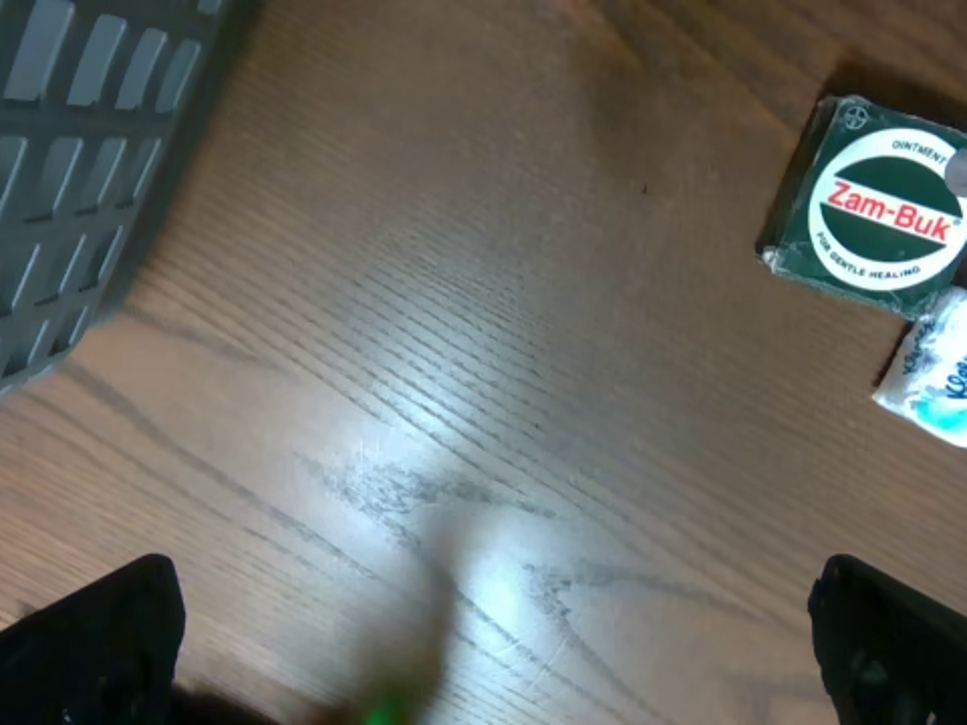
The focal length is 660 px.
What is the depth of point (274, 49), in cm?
26.7
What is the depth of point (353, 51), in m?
0.26
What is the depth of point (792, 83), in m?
0.24
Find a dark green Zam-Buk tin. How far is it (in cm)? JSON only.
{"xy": [895, 188], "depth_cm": 22.6}
